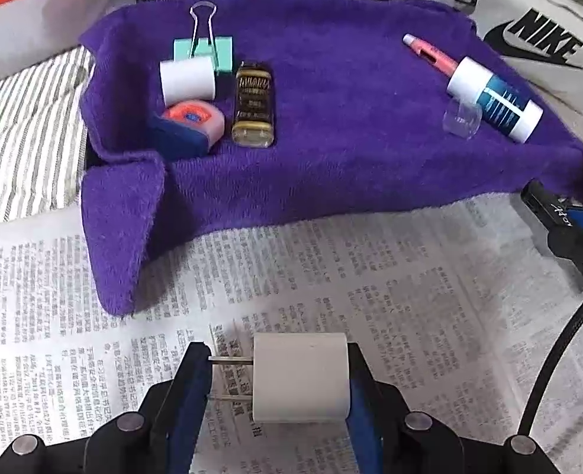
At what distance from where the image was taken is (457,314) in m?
0.162

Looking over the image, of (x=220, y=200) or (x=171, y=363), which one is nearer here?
(x=171, y=363)

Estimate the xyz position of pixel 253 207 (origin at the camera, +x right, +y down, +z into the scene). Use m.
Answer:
(-0.017, -0.013, 0.162)

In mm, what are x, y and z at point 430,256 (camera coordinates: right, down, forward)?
(72, 9, 179)

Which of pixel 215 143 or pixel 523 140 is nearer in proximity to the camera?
pixel 215 143

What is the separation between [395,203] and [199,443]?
14.6 centimetres

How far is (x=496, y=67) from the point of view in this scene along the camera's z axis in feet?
0.898

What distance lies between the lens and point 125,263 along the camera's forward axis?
126mm

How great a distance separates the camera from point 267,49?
0.261m

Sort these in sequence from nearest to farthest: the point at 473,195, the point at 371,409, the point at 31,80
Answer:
the point at 371,409 → the point at 473,195 → the point at 31,80

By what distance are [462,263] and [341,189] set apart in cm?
7.8

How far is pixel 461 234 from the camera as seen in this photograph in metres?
0.190

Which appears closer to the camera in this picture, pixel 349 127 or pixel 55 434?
pixel 55 434

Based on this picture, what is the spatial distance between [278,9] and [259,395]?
0.973ft

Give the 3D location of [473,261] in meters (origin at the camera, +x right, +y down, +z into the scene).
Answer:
(0.100, 0.012, 0.181)

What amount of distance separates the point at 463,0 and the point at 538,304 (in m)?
0.302

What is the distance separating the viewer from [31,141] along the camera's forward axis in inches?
7.48

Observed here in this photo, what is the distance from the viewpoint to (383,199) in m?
0.180

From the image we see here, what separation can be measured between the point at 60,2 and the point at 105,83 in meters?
0.129

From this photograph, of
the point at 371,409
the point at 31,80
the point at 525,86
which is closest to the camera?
the point at 371,409

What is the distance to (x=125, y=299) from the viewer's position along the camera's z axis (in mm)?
126

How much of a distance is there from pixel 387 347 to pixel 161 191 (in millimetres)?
113

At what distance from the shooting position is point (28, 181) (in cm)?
17.3
